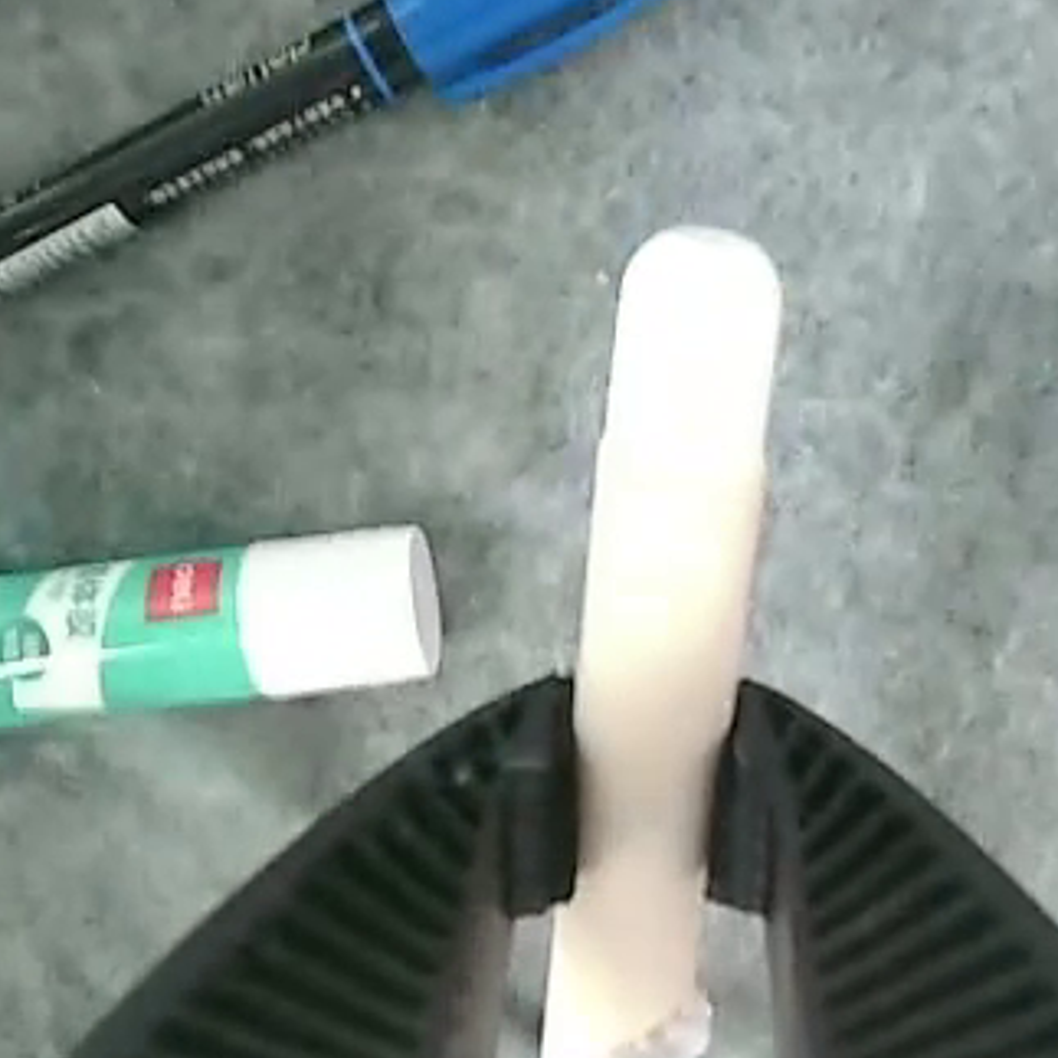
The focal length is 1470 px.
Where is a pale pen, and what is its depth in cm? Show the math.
Pixel: (673, 496)
Opposite edges: (580, 748), (717, 762)
Span in the image = √((717 − 580)² + (762 − 748)²) = 138 px
Physical span ≈ 1.2 cm
Distance from the camera = focal length × physical span ÷ span in the image = 1470 × 1.2 ÷ 138 = 12.8 cm
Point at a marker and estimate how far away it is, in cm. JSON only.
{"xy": [234, 113], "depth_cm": 18.5}
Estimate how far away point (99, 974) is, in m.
0.210
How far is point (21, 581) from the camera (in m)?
0.193
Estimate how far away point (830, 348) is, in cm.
19.8
